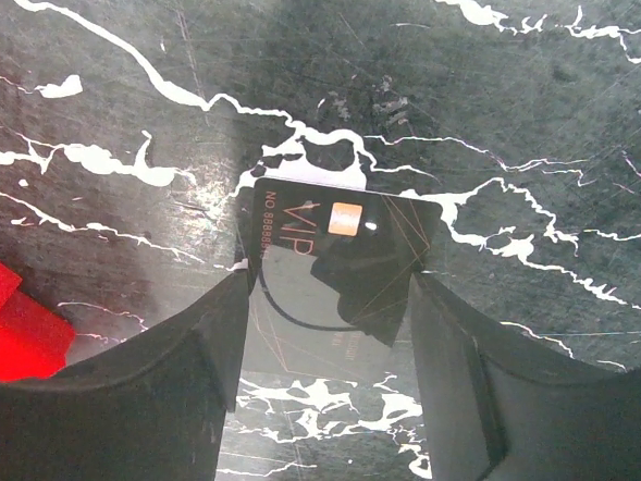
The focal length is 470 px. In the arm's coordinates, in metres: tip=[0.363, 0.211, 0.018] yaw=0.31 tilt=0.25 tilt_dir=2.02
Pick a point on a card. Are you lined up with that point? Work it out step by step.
Card: at (337, 249)
Where the gripper would land: (331, 279)
Gap right in the picture ~ 0.002 m
Gap up in the picture ~ 0.012 m
Picture right, in the arm's axes = (cos(yaw), sin(yaw)) = (cos(0.31), sin(0.31)) = (0.952, 0.305)
Picture up, in the arm's axes = (-sin(yaw), cos(yaw)) = (-0.305, 0.952)
Move = gap right * picture right + gap up * picture up = 0.002 * (0.952, 0.305) + 0.012 * (-0.305, 0.952) = (-0.002, 0.012) m
Goal = tip + move = (0.363, 0.211) + (-0.002, 0.012) = (0.361, 0.223) m
Distance to move = sqrt((-0.002)**2 + 0.012**2) = 0.012 m
Lined up (within 0.02 m)? 0.012 < 0.02, so yes
